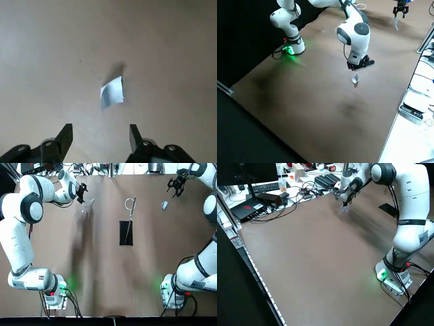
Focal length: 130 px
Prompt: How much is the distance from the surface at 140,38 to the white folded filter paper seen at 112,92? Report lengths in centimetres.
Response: Best guess: 12.8 cm.

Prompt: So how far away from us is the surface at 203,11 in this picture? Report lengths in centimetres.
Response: Its depth is about 23.3 cm.

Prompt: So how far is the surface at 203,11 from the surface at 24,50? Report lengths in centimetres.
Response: 36.5 cm

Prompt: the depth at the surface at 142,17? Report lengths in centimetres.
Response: It's roughly 24.6 cm from the lens.

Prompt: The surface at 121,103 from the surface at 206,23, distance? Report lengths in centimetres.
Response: About 22.4 cm, straight-line.

